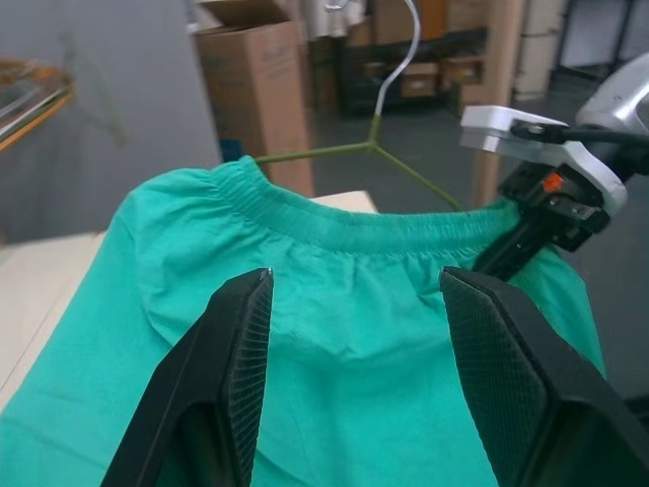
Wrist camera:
Point [623, 188] sits 24 centimetres from the camera.
The scene depth at point [582, 163] is 23 centimetres.
With point [470, 275] set to zero depth, point [600, 205] sits at 14 centimetres.
In this photo, of point [528, 208] and point [521, 334], the one closer to the camera is point [521, 334].
The z-distance from the camera to point [640, 101] is 25 centimetres.
